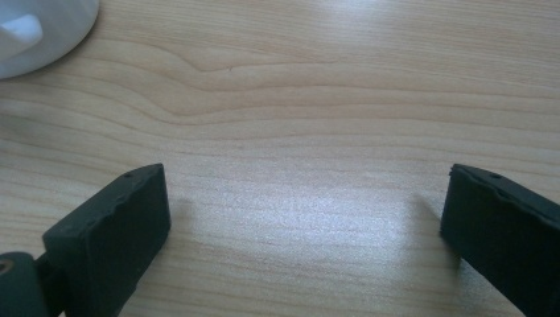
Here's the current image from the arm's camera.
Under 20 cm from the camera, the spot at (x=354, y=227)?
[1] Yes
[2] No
[1] Yes

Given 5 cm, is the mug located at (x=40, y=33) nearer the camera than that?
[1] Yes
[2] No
[2] No

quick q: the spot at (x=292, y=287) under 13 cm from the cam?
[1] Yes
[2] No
[1] Yes

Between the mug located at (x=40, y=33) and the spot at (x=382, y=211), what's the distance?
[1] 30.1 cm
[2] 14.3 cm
[2] 14.3 cm

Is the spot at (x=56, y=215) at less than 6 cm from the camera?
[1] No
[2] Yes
[1] No

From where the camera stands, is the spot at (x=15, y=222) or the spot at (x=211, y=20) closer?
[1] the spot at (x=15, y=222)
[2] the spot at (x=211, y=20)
[1] the spot at (x=15, y=222)

